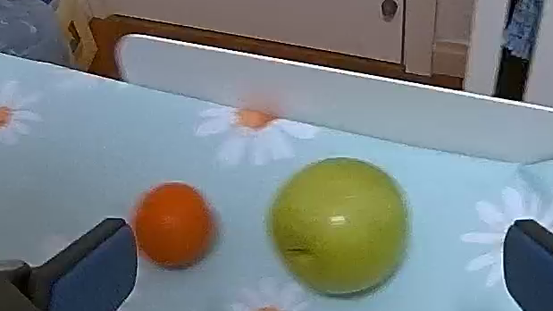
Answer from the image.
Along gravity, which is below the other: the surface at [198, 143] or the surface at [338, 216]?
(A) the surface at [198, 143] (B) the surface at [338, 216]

(A)

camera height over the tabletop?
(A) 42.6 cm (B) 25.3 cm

(B)

